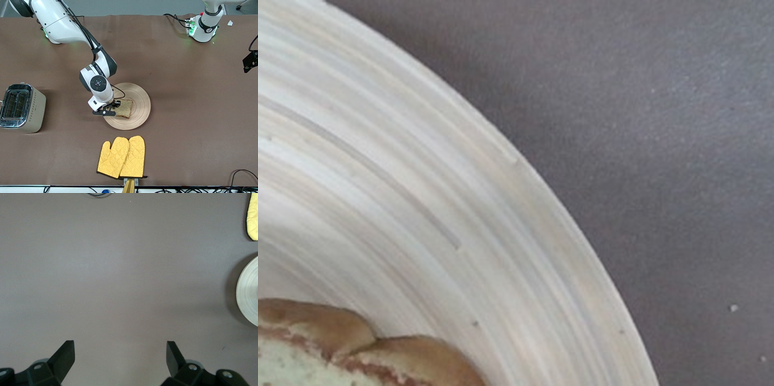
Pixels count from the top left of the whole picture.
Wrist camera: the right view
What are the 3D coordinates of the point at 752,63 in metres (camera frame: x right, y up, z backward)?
(0.062, 0.033, -0.181)

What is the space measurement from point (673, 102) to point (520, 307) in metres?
0.07

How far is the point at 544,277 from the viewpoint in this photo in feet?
0.47

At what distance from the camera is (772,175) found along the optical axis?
0.18 meters

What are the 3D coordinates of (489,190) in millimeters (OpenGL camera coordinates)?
(-6, 0, -141)

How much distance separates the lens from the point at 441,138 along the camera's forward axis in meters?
0.14

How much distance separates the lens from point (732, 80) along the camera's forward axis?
18.1cm

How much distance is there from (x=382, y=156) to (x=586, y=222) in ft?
0.20

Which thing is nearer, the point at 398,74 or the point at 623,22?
the point at 398,74

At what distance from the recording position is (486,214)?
142 mm

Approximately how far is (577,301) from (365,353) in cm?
4.8

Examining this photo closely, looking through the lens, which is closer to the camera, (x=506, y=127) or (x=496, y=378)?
(x=496, y=378)

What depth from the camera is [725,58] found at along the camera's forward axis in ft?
0.59

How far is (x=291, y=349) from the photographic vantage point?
0.14 metres

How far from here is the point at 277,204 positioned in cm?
14.8

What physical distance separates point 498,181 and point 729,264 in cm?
7.7

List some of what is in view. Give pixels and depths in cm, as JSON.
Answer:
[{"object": "plate", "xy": [272, 136], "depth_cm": 14.3}]
